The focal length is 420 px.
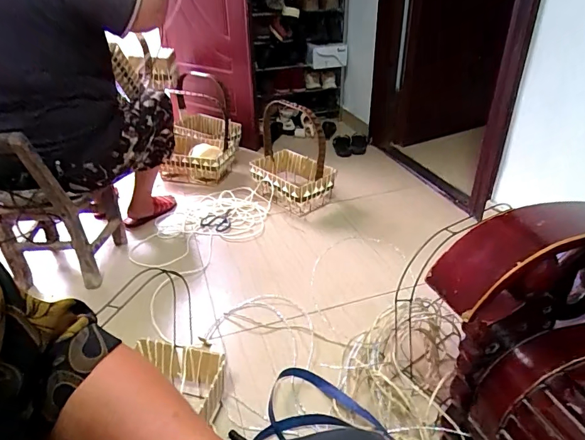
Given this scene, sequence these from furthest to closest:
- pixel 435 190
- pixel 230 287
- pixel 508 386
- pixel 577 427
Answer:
pixel 435 190
pixel 230 287
pixel 508 386
pixel 577 427

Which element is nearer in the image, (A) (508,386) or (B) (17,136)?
(A) (508,386)

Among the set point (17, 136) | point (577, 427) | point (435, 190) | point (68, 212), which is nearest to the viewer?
point (577, 427)

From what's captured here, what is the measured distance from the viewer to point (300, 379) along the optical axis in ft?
3.432

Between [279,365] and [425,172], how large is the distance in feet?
4.195

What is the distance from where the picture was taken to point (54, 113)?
1.200m

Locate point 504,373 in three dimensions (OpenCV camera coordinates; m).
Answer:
(0.376, 0.271, 0.736)

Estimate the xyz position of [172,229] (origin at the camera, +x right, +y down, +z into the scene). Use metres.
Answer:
(-0.473, 0.038, 1.645)

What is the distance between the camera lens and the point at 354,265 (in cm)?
133.9

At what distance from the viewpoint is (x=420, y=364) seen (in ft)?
3.583

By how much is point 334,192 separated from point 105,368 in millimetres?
1551

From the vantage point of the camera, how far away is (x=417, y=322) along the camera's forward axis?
103.3 centimetres

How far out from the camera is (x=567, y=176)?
1.606 metres

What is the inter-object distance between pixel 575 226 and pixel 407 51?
2.277 m

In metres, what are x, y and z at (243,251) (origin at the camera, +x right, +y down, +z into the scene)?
(-0.183, 0.119, 1.563)

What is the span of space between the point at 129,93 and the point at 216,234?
2.021 ft

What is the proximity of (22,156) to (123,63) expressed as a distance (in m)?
0.569

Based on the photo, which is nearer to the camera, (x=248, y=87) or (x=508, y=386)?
(x=508, y=386)

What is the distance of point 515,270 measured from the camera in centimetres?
60.6

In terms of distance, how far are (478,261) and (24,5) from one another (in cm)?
125.8

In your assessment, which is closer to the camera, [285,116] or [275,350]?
[275,350]

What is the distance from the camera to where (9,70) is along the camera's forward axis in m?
1.132

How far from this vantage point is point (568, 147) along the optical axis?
1.541m
